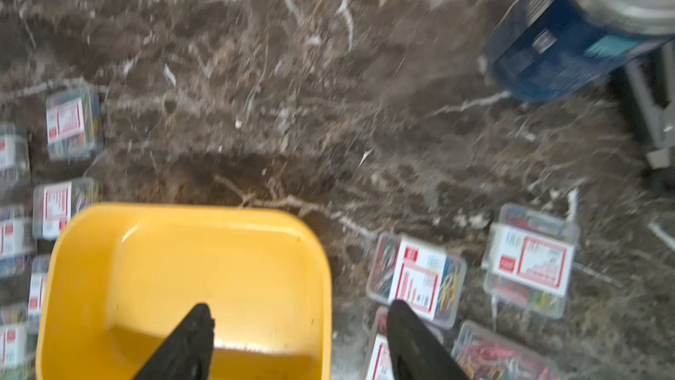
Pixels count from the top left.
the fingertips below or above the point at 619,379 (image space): Above
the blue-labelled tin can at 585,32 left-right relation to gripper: Right
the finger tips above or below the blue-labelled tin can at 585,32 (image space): Below
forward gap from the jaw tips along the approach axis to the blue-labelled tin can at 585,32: 5.0 inches
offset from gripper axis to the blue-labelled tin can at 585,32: Right: 6.7 inches, then up: 2.8 inches
